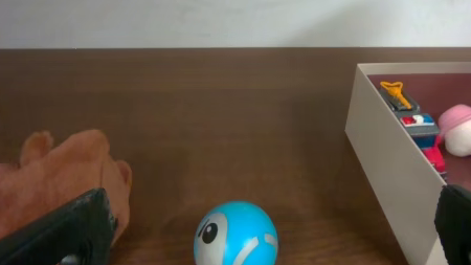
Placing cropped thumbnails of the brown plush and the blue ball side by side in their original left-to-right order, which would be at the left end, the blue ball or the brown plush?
the brown plush
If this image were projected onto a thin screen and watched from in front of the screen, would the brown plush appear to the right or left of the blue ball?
left
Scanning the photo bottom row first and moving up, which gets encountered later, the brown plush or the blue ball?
the brown plush
